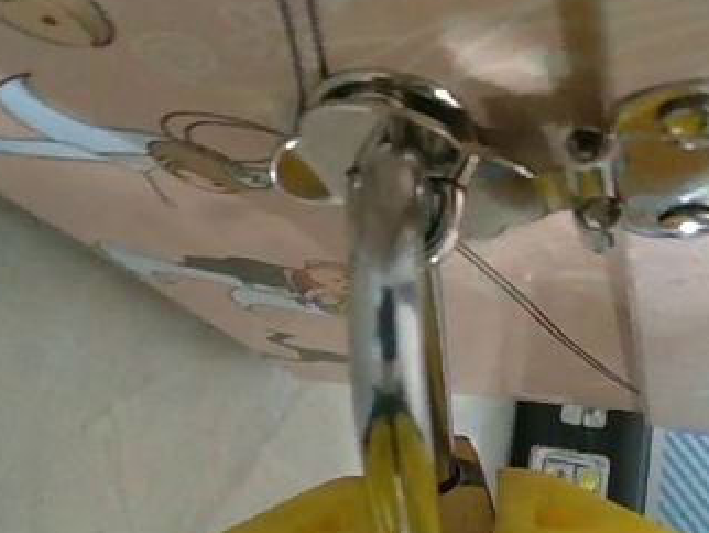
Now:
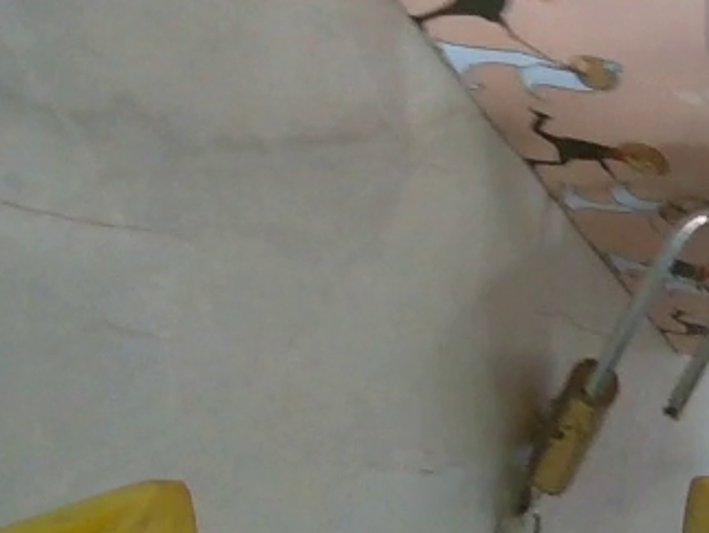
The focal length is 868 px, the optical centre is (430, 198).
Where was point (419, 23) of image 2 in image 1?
out of view
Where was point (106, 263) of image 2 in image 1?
out of view
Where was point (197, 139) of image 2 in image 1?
out of view
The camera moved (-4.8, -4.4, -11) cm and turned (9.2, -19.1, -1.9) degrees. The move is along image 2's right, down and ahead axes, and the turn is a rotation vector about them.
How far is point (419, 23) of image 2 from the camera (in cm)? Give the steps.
In image 1: out of view, so can't triangulate
Estimated depth ≈ 17.9 cm
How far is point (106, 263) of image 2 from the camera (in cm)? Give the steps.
In image 1: out of view, so can't triangulate
Estimated depth ≈ 12.5 cm
